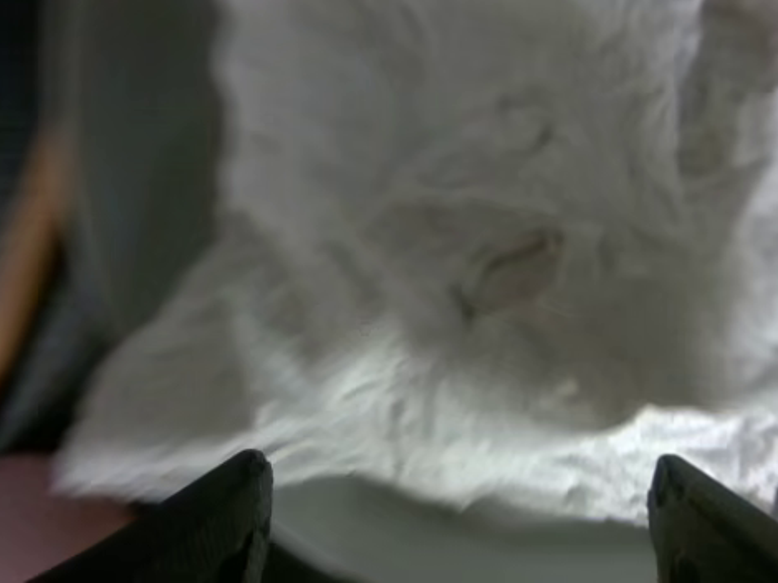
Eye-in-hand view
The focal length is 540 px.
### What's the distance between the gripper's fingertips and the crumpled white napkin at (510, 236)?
4.6 cm

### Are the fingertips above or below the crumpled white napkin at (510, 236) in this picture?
below

